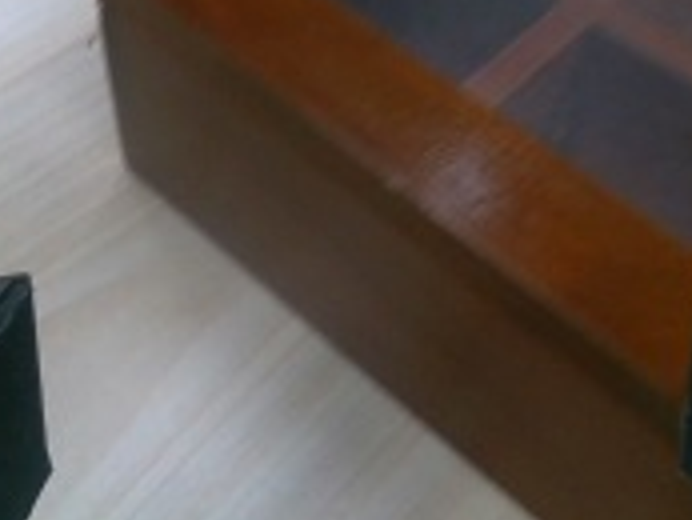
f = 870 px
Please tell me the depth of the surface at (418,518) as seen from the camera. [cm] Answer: In this image, the depth of the surface at (418,518) is roughly 16.7 cm.
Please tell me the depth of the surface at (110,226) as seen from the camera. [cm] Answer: In this image, the depth of the surface at (110,226) is roughly 19.6 cm.
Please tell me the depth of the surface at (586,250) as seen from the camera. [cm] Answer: In this image, the depth of the surface at (586,250) is roughly 13.2 cm.
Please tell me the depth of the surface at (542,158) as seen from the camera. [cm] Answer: In this image, the depth of the surface at (542,158) is roughly 14.0 cm.
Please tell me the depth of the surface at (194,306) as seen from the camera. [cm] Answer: In this image, the depth of the surface at (194,306) is roughly 18.7 cm.
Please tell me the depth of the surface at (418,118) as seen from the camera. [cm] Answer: In this image, the depth of the surface at (418,118) is roughly 14.2 cm.
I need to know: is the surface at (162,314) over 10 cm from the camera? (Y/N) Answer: Y
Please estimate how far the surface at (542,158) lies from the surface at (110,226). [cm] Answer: The estimated distance from the surface at (110,226) to the surface at (542,158) is 10.2 cm.
